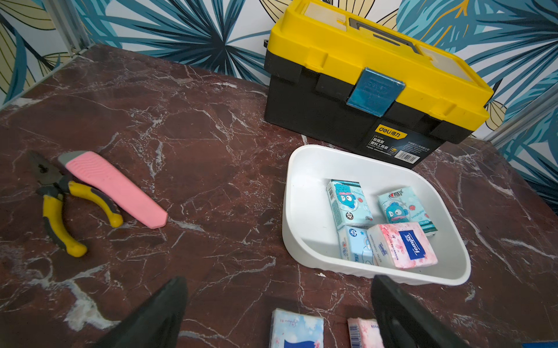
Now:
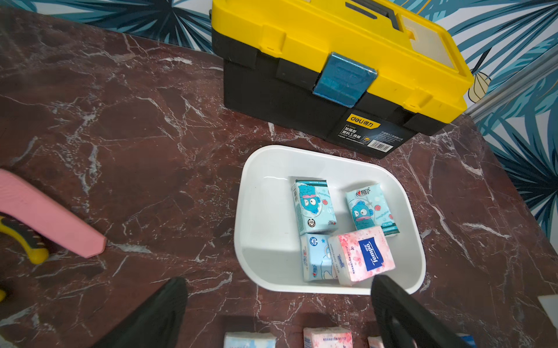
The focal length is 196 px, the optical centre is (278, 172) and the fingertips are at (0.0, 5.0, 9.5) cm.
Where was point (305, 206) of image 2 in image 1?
[342, 201]
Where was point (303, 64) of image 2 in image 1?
[340, 77]
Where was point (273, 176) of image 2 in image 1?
[309, 176]
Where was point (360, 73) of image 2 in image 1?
[389, 84]
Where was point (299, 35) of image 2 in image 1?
[339, 54]
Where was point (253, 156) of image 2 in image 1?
[295, 153]
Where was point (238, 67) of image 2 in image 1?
[283, 83]
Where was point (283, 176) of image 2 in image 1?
[319, 178]
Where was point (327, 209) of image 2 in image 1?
[363, 206]
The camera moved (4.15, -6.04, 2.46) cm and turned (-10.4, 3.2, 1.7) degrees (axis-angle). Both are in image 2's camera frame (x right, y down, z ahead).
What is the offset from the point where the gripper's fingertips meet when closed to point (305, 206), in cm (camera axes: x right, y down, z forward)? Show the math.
Match in image 1: (342, 201)
Lens distortion: small
Corrected for the turn = (342, 201) rotated by (10.4, -3.2, -1.7) degrees = (330, 163)
Parallax in y = 163 − 206 = -43 px
Pixels from centre = 163 − 172 = -9 px
Depth = (focal length × move down − pixels from centre × move ahead) ÷ parallax = (196 × (-6.04) − (-9) × 2.46) ÷ (-43) = (-1183.84 − (-22.14)) ÷ (-43) = -1161.7 ÷ (-43) = 27.0 cm
Right of the camera ≈ 3.7 cm
Down from the camera ≈ 4.3 cm
Offset = (right, down, depth) − fingertips = (3.7, 4.3, 27.0) − (0.0, 5.0, 9.5) = (3.7, -0.7, 17.5) cm
If I closed now, would that point be between the fingertips? no
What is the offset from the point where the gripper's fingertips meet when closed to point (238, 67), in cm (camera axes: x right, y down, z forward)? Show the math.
Match in image 1: (283, 83)
Lens distortion: small
Corrected for the turn = (283, 83) rotated by (10.4, -3.2, -1.7) degrees = (268, 36)
Parallax in y = 36 − 67 = -31 px
Pixels from centre = 36 − 172 = -136 px
Depth = (focal length × move down − pixels from centre × move ahead) ÷ parallax = (196 × (-6.04) − (-136) × 2.46) ÷ (-31) = (-1183.84 − (-334.56)) ÷ (-31) = -849.28 ÷ (-31) = 27.4 cm
Right of the camera ≈ -5.6 cm
Down from the camera ≈ -13.9 cm
Offset = (right, down, depth) − fingertips = (-5.6, -13.9, 27.4) − (0.0, 5.0, 9.5) = (-5.6, -18.9, 17.9) cm
If I closed now, would that point be between the fingertips? no
